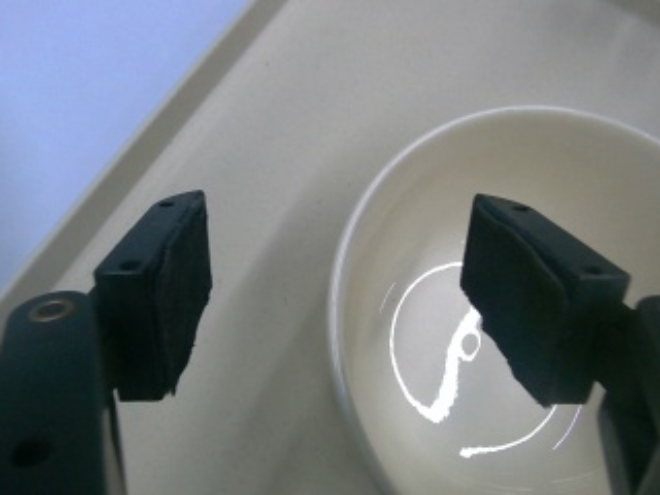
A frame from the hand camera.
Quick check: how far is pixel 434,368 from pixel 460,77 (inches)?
5.3 inches.
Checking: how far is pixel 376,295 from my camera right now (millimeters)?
172 millimeters.
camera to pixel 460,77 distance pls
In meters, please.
0.213 meters.
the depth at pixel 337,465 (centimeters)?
15.4 centimeters.
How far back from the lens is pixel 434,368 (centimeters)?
16.9 centimeters.
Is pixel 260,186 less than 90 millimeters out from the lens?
No.
